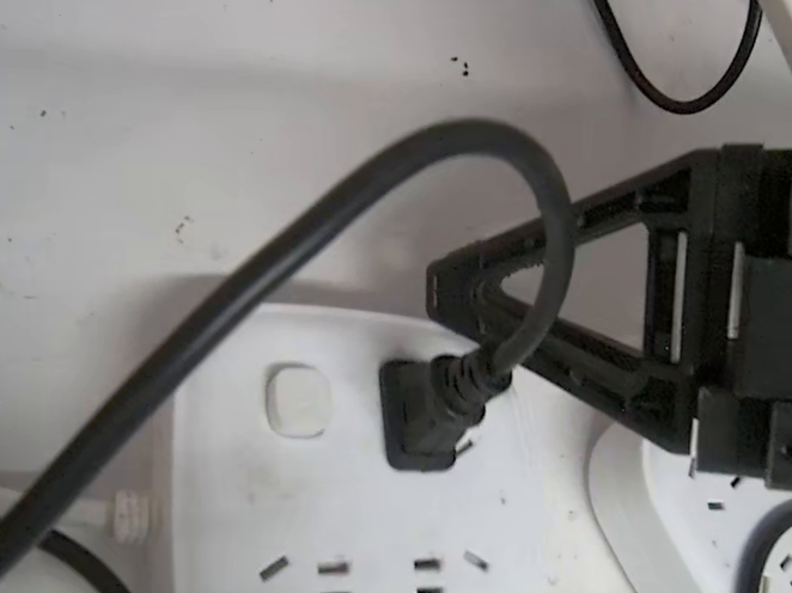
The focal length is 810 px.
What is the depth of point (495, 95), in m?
0.304
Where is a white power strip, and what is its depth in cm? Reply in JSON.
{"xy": [352, 582], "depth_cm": 18.9}
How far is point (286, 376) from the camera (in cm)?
19.4
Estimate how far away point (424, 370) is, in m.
0.201
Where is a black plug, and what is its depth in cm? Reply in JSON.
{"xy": [432, 393], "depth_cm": 19.5}
